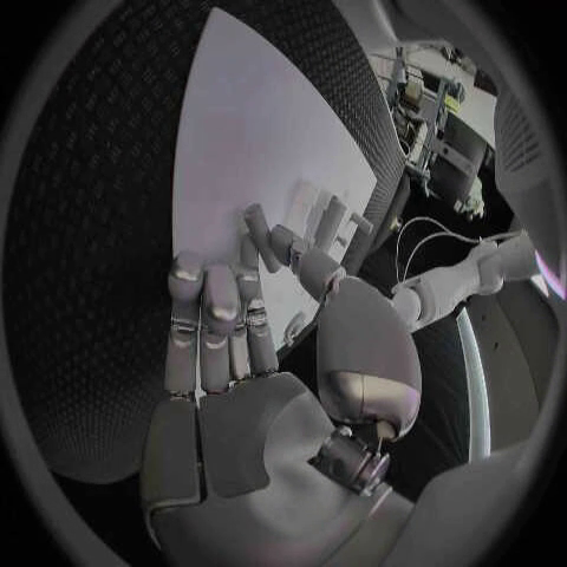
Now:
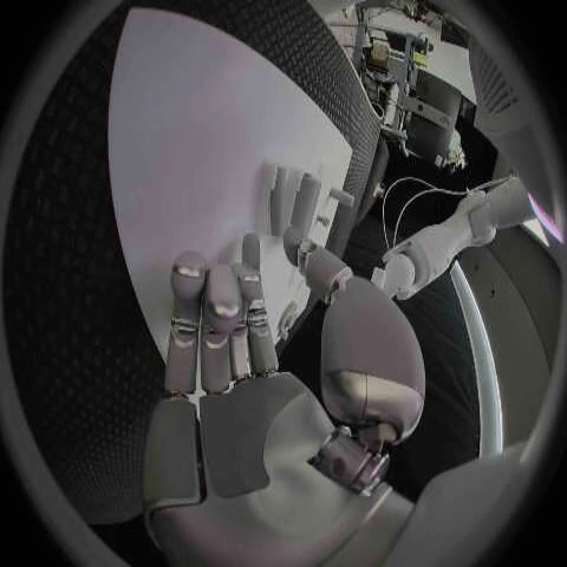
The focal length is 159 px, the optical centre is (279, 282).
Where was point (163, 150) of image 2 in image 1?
[222, 146]
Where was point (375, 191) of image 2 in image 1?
[392, 224]
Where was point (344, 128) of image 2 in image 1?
[371, 158]
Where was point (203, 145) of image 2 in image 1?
[255, 152]
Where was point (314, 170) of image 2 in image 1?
[341, 194]
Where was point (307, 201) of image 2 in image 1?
[332, 221]
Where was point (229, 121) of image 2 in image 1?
[278, 136]
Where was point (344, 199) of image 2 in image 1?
[363, 225]
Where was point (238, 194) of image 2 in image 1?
[274, 201]
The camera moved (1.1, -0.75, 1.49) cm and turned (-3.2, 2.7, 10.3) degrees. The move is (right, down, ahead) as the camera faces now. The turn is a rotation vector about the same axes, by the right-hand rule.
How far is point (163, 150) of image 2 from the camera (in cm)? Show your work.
In image 1: (222, 146)
Lens distortion: too large to triangulate
Depth ≈ 5.8 cm
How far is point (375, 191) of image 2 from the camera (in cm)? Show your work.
In image 1: (392, 224)
Lens distortion: too large to triangulate
Depth ≈ 117.6 cm
